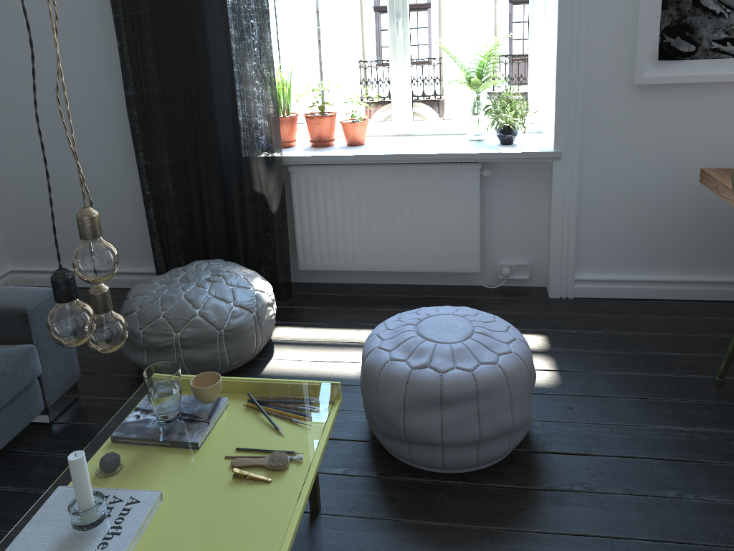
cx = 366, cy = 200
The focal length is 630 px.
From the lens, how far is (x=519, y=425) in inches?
79.7

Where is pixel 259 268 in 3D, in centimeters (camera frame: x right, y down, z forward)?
(-57, 37, 337)

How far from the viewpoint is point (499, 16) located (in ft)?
11.1

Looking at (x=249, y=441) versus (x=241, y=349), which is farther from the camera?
(x=249, y=441)

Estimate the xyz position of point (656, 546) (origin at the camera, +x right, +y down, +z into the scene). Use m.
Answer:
(0.79, 0.94, 1.72)

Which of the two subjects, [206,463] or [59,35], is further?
[206,463]

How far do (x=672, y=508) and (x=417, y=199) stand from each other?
1.80 metres

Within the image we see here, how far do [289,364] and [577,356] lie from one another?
124cm

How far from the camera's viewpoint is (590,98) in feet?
9.75

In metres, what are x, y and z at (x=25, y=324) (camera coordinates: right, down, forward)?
(-1.23, 0.45, 2.28)

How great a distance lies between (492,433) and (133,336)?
1.50 m

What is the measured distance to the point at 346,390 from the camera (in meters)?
2.53

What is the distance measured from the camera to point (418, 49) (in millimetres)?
3511

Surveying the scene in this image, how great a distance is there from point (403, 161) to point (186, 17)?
1261 mm

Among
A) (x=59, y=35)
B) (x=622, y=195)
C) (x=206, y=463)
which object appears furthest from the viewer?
(x=206, y=463)

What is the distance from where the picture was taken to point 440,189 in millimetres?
3232

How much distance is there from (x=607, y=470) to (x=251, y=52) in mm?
2292

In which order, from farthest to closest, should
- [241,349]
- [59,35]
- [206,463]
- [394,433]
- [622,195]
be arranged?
1. [206,463]
2. [59,35]
3. [622,195]
4. [241,349]
5. [394,433]

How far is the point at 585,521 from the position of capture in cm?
182

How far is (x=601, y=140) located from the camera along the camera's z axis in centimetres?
302

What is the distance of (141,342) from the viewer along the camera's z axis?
8.47 feet

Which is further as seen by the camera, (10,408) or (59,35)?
(59,35)

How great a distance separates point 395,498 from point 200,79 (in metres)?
2.12
